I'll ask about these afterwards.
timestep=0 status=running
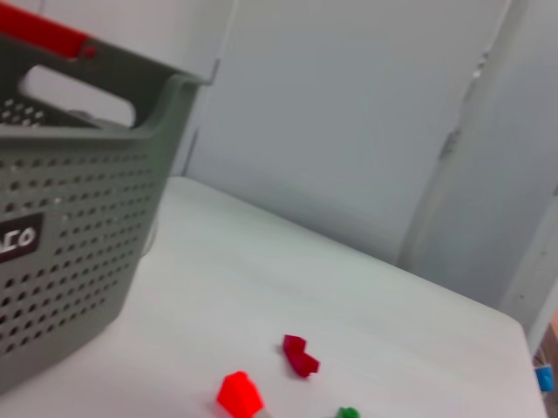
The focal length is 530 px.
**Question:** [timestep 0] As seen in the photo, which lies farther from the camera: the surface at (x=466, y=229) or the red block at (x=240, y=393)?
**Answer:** the surface at (x=466, y=229)

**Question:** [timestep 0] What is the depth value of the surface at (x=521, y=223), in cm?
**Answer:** 83.9 cm

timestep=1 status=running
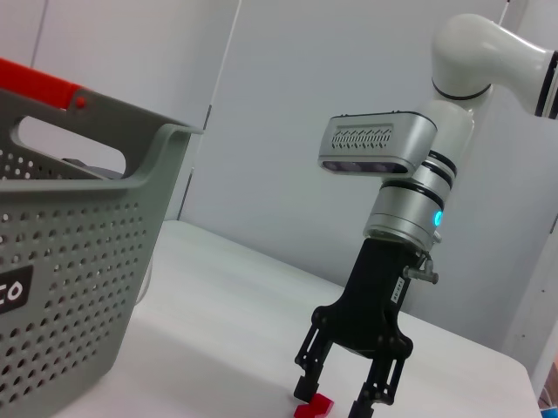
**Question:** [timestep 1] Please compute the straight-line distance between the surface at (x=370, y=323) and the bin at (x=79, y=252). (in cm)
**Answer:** 21.8 cm

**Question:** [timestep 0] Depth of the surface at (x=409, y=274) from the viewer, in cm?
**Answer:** 81.7 cm

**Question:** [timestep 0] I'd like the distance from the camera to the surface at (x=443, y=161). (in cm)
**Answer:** 83.7 cm

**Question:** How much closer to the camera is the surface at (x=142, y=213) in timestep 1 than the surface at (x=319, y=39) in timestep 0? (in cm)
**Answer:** 50.8 cm

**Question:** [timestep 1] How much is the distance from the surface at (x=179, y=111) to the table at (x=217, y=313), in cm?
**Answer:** 37.1 cm

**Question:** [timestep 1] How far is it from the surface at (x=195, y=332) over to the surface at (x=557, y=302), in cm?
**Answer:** 123.9 cm

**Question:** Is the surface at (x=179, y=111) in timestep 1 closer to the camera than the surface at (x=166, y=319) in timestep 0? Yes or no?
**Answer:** no

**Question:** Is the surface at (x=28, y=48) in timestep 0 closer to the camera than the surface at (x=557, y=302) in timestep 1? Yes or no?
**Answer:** yes

